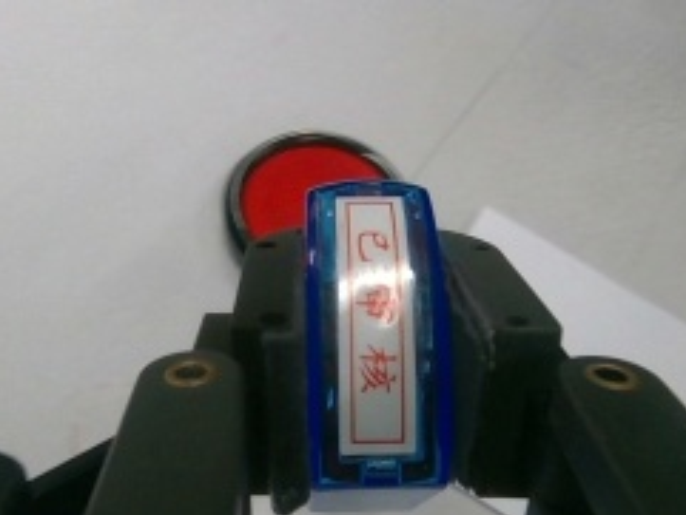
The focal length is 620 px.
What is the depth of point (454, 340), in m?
0.098
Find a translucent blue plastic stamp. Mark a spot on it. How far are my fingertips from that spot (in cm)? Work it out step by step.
Where the fingertips would meet: at (351, 314), depth ~ 10.8 cm
Translucent blue plastic stamp: at (377, 285), depth ~ 10.0 cm
Forward = object depth - fingertip depth = 10.0 - 10.8 = -0.8 cm
Right of the fingertips ~ 0.4 cm
Down from the fingertips ~ -0.4 cm
Distance = sqrt(forward**2 + right**2 + down**2) = sqrt((-0.8)**2 + 0.4**2 + (-0.4)**2) = 1.0 cm
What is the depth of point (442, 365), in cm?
9.8
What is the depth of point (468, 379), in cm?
9.2
